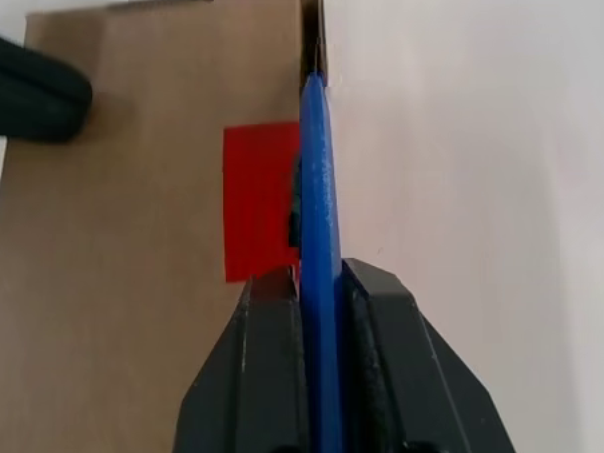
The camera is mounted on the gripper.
Of pixel (x=115, y=15) and the blue cutter at (x=318, y=277), the more distant from the viewpoint is pixel (x=115, y=15).
Pixel (x=209, y=158) sits 14.7 centimetres from the camera.
As the crow flies, the blue cutter at (x=318, y=277) to pixel (x=40, y=112) is 10.7 centimetres.
Between pixel (x=532, y=213) and pixel (x=286, y=71), the distance is 11.0 centimetres.
Between pixel (x=173, y=277) and pixel (x=589, y=249), the one more in the foreground is pixel (x=173, y=277).
The camera sees pixel (x=40, y=112) at a depth of 14.4 centimetres.
Pixel (x=286, y=71) appears at a camera distance of 15.5 centimetres.
The distance separating pixel (x=209, y=158) and pixel (x=589, y=249) is roughly 14.3 centimetres.
